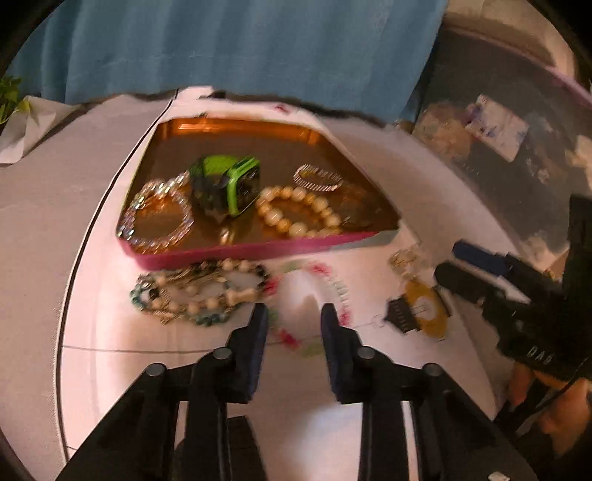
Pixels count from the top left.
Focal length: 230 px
ok so the surface at (150, 378) and the surface at (397, 256), which one is further away from the camera in this shot
Answer: The surface at (397, 256)
Which of these is closer to the viewer: the surface at (218, 363) or the surface at (143, 345)?
Answer: The surface at (218, 363)
Please compare the surface at (113, 225) and the surface at (208, 303) and say which is nearer to the camera.
Answer: The surface at (208, 303)
